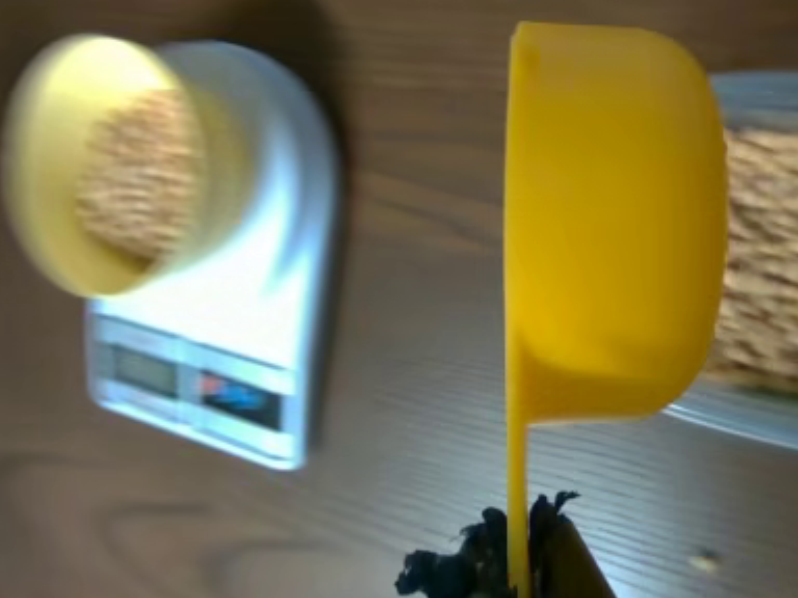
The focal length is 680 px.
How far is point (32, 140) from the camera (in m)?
0.328
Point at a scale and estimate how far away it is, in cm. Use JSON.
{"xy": [204, 354], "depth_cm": 37.6}
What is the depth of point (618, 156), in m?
0.085
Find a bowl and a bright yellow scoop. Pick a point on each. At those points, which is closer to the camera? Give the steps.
Bowl: pixel (88, 71), depth ≈ 31.8 cm
Bright yellow scoop: pixel (616, 231), depth ≈ 8.5 cm
Comparison: 8.5 < 31.8
Closer: bright yellow scoop
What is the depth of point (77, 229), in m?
0.342
